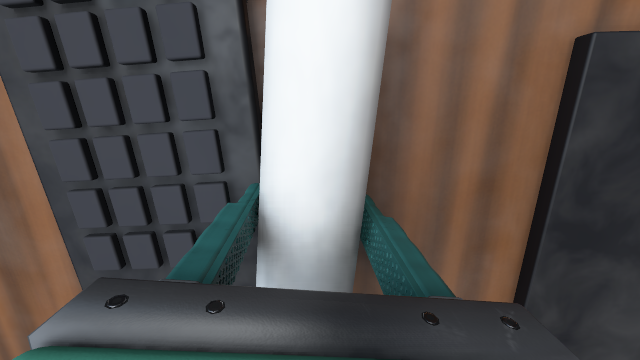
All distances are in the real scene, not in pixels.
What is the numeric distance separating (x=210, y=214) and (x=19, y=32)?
17.5cm

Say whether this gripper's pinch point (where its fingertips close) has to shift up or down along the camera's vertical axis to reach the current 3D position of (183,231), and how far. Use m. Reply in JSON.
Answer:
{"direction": "down", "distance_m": 0.025}

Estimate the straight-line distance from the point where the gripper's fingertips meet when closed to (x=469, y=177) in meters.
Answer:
0.137

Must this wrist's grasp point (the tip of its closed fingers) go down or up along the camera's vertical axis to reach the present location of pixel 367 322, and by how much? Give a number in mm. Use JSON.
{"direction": "down", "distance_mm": 19}

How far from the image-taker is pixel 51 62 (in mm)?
174

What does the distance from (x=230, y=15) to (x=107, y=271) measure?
244 mm

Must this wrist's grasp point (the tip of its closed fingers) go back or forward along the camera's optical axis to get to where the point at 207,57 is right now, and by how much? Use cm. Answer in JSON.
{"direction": "back", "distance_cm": 3.1}

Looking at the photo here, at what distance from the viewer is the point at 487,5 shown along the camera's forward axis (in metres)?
0.177

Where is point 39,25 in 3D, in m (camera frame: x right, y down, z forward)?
(-0.188, -0.104, 0.167)

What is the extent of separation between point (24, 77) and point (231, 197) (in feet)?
0.566

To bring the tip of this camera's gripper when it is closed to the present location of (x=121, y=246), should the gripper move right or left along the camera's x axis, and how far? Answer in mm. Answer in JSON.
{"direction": "left", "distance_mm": 167}

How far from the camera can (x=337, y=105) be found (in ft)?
0.388

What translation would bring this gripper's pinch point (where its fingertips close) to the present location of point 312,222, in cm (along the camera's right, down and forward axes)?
(0.5, 0.4, -7.8)

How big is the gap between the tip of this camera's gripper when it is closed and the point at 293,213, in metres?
0.077

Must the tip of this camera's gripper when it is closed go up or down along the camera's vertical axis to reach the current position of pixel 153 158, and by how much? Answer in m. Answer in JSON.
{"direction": "up", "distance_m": 0.035}

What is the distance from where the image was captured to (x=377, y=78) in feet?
0.436

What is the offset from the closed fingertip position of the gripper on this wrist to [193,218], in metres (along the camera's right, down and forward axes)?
(-0.098, 0.014, 0.004)

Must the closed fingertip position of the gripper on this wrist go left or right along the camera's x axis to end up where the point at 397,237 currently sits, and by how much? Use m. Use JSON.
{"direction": "right", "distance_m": 0.051}

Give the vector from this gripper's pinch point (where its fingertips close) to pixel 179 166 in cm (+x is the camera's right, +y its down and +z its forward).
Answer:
(-10.2, -2.9, -1.1)

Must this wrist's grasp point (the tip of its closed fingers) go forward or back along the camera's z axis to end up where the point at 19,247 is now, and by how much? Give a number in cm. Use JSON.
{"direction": "forward", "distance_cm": 3.9}
